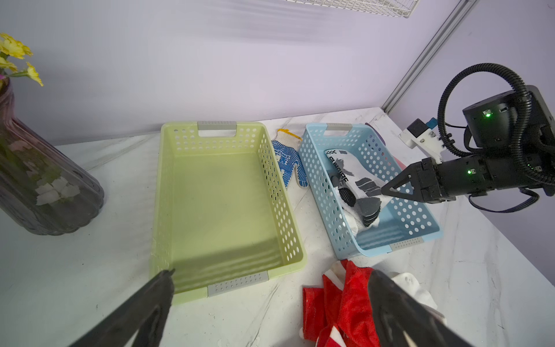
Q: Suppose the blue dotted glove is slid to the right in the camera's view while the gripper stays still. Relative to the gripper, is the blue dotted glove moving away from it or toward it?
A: Away from it.
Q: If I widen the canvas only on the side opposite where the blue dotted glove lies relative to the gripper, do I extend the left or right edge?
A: Left.
